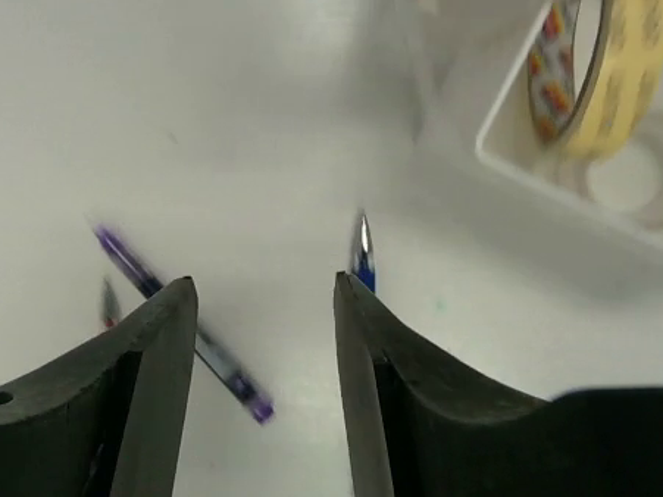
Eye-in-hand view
Prompt: please estimate depth for the spot at 606,372
Response: ~27.8cm

Prompt: What depth does the camera see the spot at 349,319 at?
Response: ~11.6cm

Prompt: Please report the distance between the lens and the spot at 553,65.
Response: ~23.5cm

